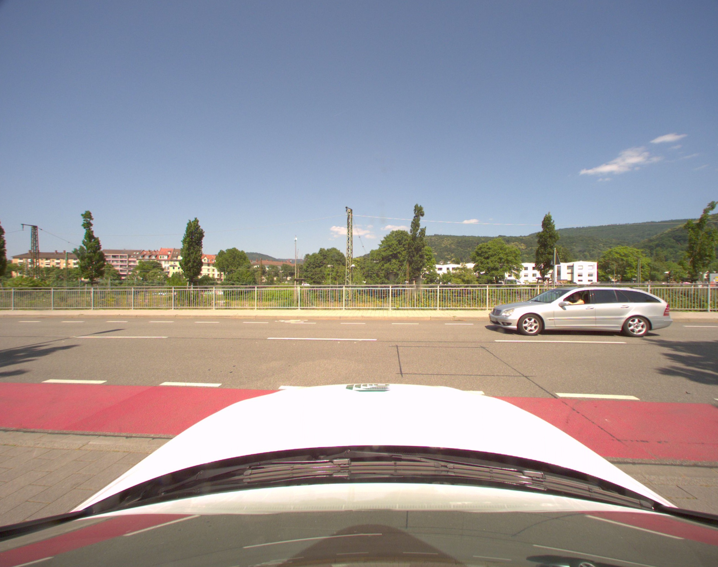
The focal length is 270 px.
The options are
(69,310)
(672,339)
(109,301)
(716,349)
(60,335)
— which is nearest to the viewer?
(716,349)

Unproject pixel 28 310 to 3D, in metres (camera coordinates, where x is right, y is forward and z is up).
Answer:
(-19.58, 15.66, -1.64)

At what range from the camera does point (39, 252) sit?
1538 inches

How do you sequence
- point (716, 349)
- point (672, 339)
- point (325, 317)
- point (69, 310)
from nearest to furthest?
point (716, 349), point (672, 339), point (325, 317), point (69, 310)

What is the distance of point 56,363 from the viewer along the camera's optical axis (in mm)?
5350

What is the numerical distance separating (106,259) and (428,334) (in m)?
22.2

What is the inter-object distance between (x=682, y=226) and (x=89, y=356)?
25.1m

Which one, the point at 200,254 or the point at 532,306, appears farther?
the point at 200,254

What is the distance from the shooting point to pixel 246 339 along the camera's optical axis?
7266 mm

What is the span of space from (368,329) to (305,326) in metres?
2.30

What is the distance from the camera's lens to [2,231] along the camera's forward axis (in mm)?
18457

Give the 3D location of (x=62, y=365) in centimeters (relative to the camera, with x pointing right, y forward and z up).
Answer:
(-586, 522, -161)

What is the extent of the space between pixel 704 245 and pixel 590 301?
12.1m

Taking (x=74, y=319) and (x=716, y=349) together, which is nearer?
(x=716, y=349)

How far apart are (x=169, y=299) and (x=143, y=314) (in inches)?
163

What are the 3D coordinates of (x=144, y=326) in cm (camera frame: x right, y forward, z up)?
(-811, 993, -163)

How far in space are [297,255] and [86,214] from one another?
548 inches

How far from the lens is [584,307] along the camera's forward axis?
24.6 ft

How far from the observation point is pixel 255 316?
41.2 feet

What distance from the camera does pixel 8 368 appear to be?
201 inches

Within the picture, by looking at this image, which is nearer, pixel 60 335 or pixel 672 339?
pixel 672 339

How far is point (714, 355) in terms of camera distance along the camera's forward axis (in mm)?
5375

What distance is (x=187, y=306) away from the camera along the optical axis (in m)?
15.5
